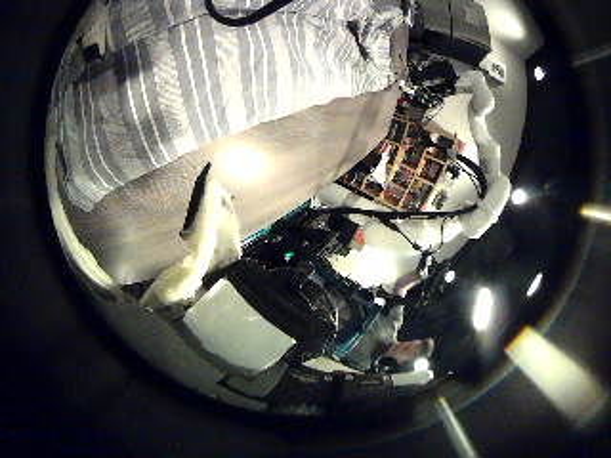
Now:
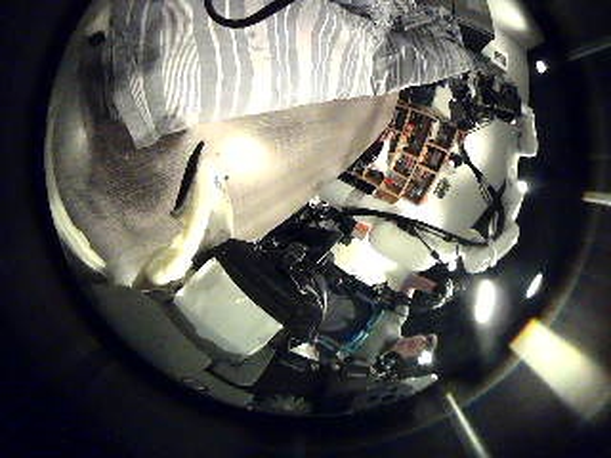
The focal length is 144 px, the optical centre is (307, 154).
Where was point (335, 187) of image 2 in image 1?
[333, 190]
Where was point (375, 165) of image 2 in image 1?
[373, 176]
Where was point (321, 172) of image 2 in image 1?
[319, 174]
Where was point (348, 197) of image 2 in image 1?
[345, 198]
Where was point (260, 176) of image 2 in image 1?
[277, 169]
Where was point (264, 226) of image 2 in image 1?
[274, 212]
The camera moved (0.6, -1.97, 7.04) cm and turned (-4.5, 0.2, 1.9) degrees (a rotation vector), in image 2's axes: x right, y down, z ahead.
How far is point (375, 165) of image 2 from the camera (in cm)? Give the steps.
Match in image 1: (373, 176)
Lens distortion: small
With the camera's turn undone = (373, 176) rotated by (4.5, -0.2, -1.9) degrees = (372, 162)
Disparity in x = 372 - 375 = -3 px, too small to triangulate
Depth by eye ≈ 164.3 cm
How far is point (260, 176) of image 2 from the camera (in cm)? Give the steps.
Match in image 1: (277, 169)
Lens distortion: small
With the camera's turn undone = (277, 169) rotated by (4.5, -0.2, -1.9) degrees = (277, 159)
Disparity in x = 277 - 260 = 17 px
Pixels from centre = 277 - 307 = -30 px
Depth = (focal length × move right - pixels from centre × move ahead) / disparity = (144 × 0.6 - (-30) × 7.04) / 17 = (86.4 - (-211.2)) / 17 = 297.6 / 17 = 17.5 cm
